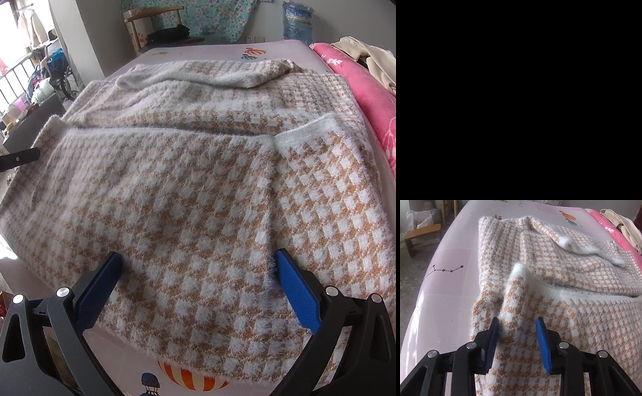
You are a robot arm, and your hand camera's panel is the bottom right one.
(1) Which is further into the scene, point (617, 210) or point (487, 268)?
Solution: point (617, 210)
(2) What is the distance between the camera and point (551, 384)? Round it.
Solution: roughly 12 cm
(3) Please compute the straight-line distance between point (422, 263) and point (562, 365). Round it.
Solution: roughly 116 cm
